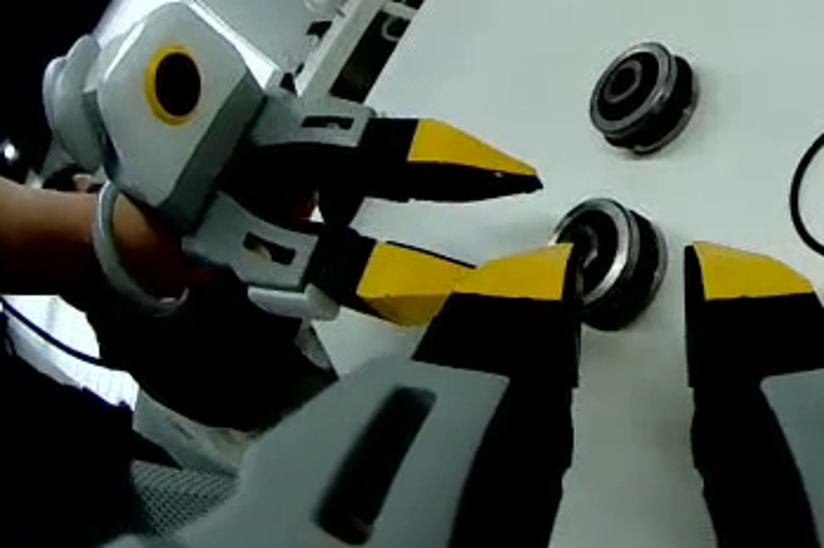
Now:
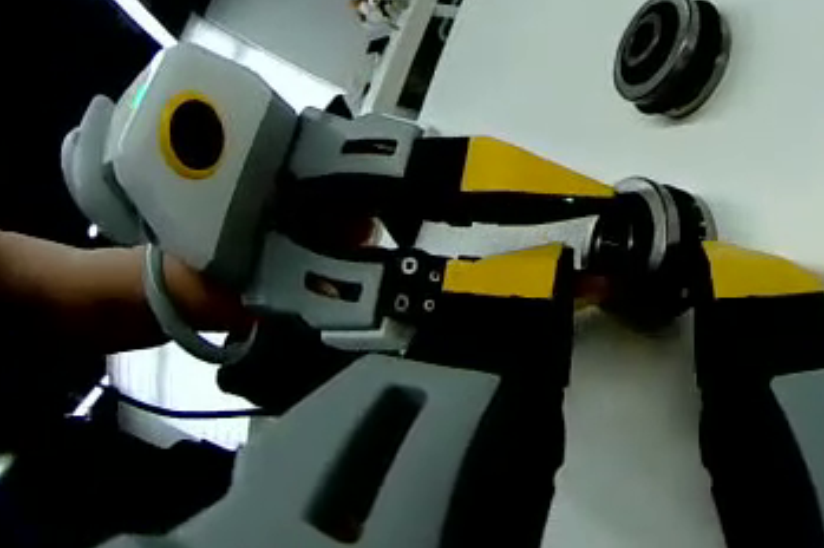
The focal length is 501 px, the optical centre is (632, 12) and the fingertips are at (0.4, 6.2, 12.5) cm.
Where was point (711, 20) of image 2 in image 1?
[685, 75]
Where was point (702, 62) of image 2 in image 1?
[672, 110]
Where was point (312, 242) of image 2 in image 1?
[256, 208]
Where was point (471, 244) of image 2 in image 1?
[400, 226]
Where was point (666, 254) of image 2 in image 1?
[623, 269]
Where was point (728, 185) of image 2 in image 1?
[680, 216]
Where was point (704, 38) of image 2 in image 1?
[677, 90]
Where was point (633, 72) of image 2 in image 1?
[611, 108]
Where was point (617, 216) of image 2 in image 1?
[582, 228]
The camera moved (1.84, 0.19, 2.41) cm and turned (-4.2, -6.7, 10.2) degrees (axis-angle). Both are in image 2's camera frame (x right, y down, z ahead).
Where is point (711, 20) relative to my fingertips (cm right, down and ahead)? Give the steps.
Match in image 1: (685, 75)
Lens distortion: small
Without the rotation = (685, 75) rotated by (4.2, 6.7, -10.2) degrees = (752, 23)
Disparity in x = 752 - 711 = 41 px
Pixels from centre = 752 - 632 = 120 px
Depth = (focal length * move right - pixels from centre * move ahead) / disparity = (501 * 1.84 - 120 * 2.41) / 41 = (921.84 - 289.2) / 41 = 632.64 / 41 = 15.4 cm
Right of the camera = (x - centre x) * depth / focal length = (711 - 632) * 15.4 / 501 = 2.4 cm
Down from the camera = (y - centre y) * depth / focal length = (20 - 12) * 15.4 / 501 = 0.2 cm
Offset = (right, down, depth) - fingertips = (2.4, 0.2, 15.4) - (0.4, 6.2, 12.5) = (2.0, -6.0, 2.9) cm
If I closed now, would that point be between the fingertips? no
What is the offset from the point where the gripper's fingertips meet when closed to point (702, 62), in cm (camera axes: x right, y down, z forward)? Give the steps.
Match in image 1: (672, 110)
Lens distortion: small
Without the rotation = (672, 110) rotated by (4.2, 6.7, -10.2) degrees = (744, 60)
Disparity in x = 744 - 702 = 42 px
Pixels from centre = 744 - 632 = 112 px
Depth = (focal length * move right - pixels from centre * move ahead) / disparity = (501 * 1.84 - 112 * 2.41) / 42 = (921.84 - 269.92) / 42 = 651.92 / 42 = 15.5 cm
Right of the camera = (x - centre x) * depth / focal length = (702 - 632) * 15.5 / 501 = 2.2 cm
Down from the camera = (y - centre y) * depth / focal length = (62 - 12) * 15.5 / 501 = 1.5 cm
Offset = (right, down, depth) - fingertips = (2.2, 1.5, 15.5) - (0.4, 6.2, 12.5) = (1.8, -4.7, 3.0) cm
If I closed now, would that point be between the fingertips? no
